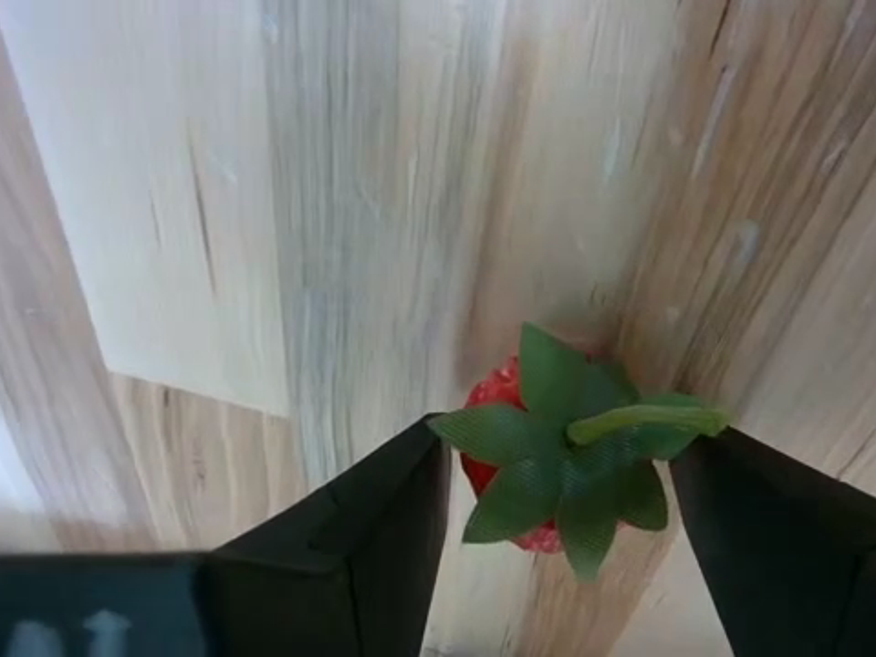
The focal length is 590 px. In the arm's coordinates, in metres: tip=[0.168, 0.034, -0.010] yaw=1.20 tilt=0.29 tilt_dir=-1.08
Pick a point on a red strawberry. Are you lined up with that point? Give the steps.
Red strawberry: at (499, 391)
Where the gripper would land: (557, 438)
Error right in the picture: about -0.009 m
Error up in the picture: about 0.017 m
Picture right, in the arm's axes = (cos(yaw), sin(yaw)) = (cos(1.20), sin(1.20)) = (0.362, 0.932)
Picture up, in the arm's axes = (-sin(yaw), cos(yaw)) = (-0.932, 0.362)
Move = error right * picture right + error up * picture up = -0.009 * (0.362, 0.932) + 0.017 * (-0.932, 0.362) = (-0.019, -0.002) m
Goal = tip + move = (0.168, 0.034) + (-0.019, -0.002) = (0.149, 0.032) m
Length of the move = sqrt((-0.019)^2 + (-0.002)^2) = 0.019 m
Lined up (within 0.02 m)? 0.019 < 0.02, so yes
